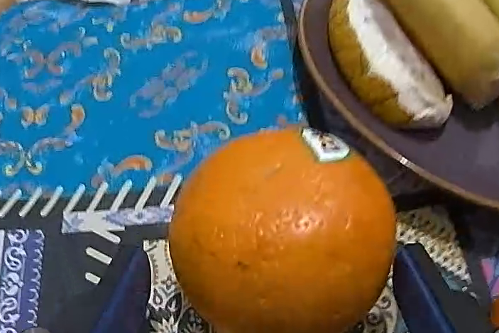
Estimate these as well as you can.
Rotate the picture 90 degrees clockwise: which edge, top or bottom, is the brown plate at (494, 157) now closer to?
bottom
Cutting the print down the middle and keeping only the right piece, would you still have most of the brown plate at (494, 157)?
yes
